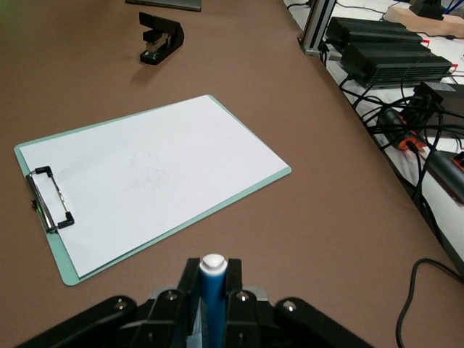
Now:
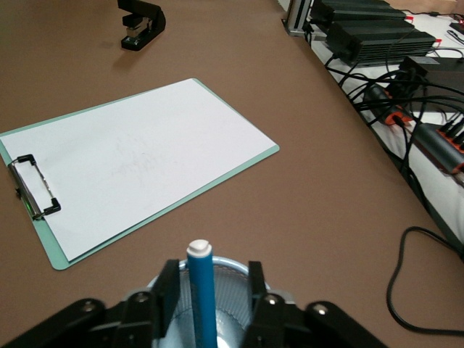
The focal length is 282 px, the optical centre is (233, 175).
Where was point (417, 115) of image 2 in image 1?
[431, 142]
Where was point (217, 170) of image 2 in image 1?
[229, 190]
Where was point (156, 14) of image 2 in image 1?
[175, 29]
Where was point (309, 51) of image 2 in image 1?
[324, 71]
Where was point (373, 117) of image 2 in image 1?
[387, 142]
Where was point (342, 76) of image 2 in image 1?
[356, 98]
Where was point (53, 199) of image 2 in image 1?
[67, 212]
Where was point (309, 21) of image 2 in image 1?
[325, 41]
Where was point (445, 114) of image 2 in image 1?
[460, 141]
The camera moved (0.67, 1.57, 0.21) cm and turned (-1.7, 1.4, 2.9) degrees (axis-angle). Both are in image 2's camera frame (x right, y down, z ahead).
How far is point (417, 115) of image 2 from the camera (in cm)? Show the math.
In image 1: (431, 142)
Lens distortion: small
Without the rotation = (431, 142) rotated by (1.7, -1.4, -2.9) degrees = (420, 124)
Disparity in y = 124 - 115 = 9 px, too small to triangulate
Estimated depth ≈ 51.2 cm
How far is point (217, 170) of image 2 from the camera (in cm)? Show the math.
In image 1: (229, 190)
Lens distortion: small
Without the rotation = (229, 190) rotated by (1.7, -1.4, -2.9) degrees = (223, 182)
Disparity in y = 182 - 170 = 12 px
Pixels from centre = 182 - 175 = 7 px
Depth = (focal length × move down - pixels from centre × move ahead) / disparity = (282 × 1.57 - 7 × 0.21) / 12 = (442.74 - 1.47) / 12 = 441.27 / 12 = 36.8 cm
